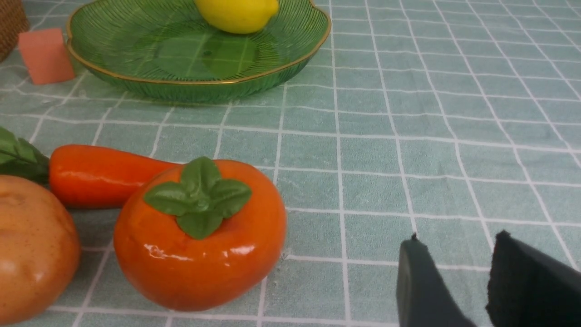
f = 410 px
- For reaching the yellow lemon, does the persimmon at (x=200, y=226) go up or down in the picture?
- up
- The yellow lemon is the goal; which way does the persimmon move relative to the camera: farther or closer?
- farther
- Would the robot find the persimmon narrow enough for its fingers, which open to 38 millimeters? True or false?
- false
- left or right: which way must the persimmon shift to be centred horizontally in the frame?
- right
